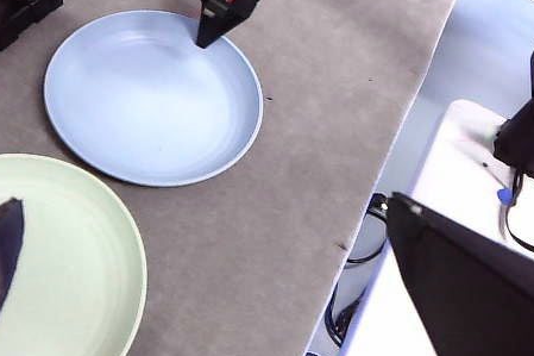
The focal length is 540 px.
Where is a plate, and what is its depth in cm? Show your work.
Position in the image: (158, 110)
Edge pixels: (45, 98), (262, 98)
Span in pixels = 262 − 45 = 217 px
Real span ≈ 20.3 cm
Distance from the camera = focal length × real span / span in pixels = 540 × 20.3 / 217 = 50.5 cm
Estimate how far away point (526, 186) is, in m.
0.54
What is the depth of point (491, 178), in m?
0.54
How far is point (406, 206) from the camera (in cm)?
12.1
